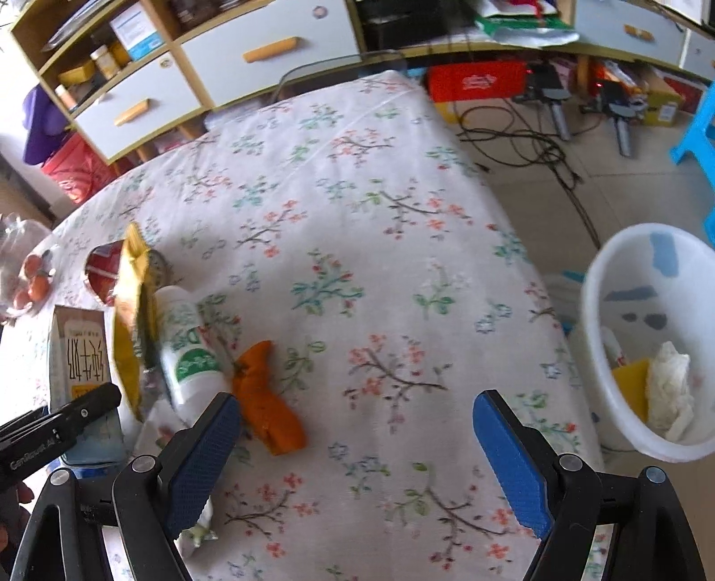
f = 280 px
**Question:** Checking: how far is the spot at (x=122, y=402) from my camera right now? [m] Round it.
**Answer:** 0.20

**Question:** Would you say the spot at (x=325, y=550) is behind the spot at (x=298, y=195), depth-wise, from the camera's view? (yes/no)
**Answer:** No

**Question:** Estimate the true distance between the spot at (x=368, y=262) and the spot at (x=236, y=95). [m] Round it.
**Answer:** 0.67

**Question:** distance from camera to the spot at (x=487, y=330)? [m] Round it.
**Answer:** 0.17

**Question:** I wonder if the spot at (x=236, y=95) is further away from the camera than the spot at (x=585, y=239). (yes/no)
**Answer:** Yes

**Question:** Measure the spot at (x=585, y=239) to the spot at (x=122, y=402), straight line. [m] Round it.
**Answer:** 0.70

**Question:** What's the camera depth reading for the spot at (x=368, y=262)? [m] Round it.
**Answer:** 0.21

